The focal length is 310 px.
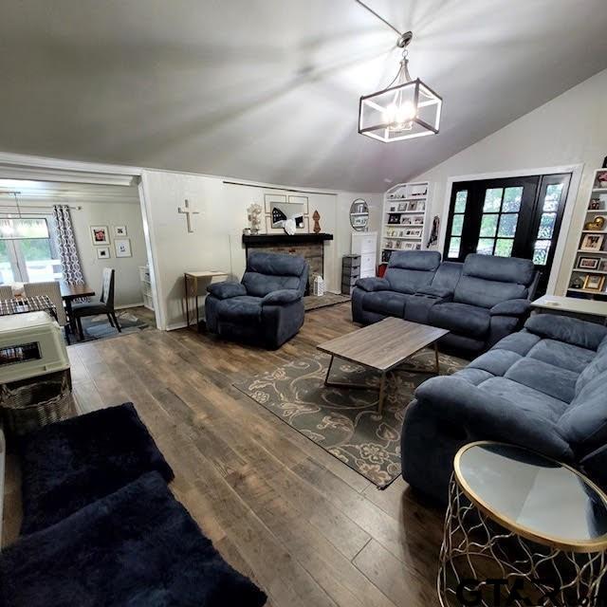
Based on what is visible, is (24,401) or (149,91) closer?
(24,401)

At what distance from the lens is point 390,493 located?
1.59 meters

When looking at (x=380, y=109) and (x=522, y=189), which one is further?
(x=522, y=189)

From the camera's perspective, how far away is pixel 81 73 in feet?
7.17

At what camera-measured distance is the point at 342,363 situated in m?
2.99

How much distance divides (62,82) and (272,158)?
2.24 metres

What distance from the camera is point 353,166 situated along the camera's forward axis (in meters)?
4.82

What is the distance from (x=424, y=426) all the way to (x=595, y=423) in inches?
24.2

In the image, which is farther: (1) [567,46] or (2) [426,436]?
(1) [567,46]

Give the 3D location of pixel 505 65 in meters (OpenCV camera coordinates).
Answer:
(2.13, -2.50, 3.24)

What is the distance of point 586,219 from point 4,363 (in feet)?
19.8

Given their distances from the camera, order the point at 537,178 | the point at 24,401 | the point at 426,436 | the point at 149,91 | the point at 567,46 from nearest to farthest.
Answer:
the point at 426,436 < the point at 24,401 < the point at 149,91 < the point at 567,46 < the point at 537,178

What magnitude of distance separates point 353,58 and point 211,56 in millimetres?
1250

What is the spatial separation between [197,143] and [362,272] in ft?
11.9

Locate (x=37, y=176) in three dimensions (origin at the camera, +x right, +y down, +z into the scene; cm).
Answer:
(-266, -126, 308)

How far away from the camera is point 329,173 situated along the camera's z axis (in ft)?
15.9

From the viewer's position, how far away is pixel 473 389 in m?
1.37

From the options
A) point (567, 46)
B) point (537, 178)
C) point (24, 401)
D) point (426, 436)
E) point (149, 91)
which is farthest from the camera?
point (537, 178)

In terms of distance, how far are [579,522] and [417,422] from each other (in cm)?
64

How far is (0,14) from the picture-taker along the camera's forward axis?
172 centimetres

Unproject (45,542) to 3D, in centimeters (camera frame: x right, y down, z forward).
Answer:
(-103, 96, 123)

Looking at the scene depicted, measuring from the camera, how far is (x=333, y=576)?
1212mm

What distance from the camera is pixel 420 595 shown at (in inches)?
45.2
